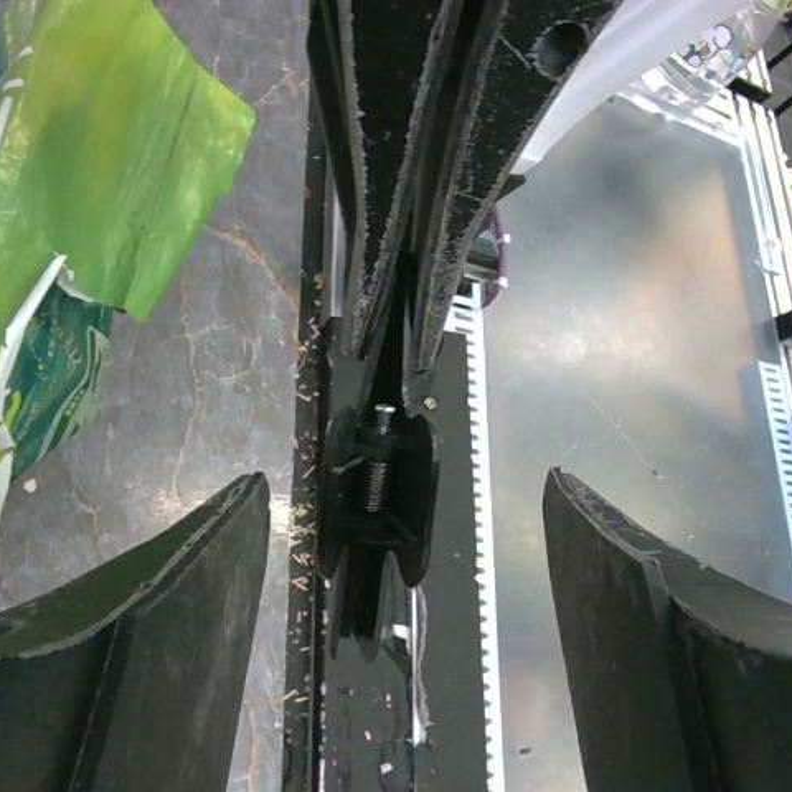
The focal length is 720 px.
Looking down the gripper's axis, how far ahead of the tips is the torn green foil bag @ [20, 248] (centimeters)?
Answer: 11.4 centimeters.
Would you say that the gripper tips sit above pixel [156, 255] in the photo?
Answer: No.
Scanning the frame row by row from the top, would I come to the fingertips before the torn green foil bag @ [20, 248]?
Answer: No.
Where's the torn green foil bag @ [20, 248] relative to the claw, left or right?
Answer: Left.
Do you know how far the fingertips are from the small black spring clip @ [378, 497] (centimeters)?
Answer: 0.7 centimeters.
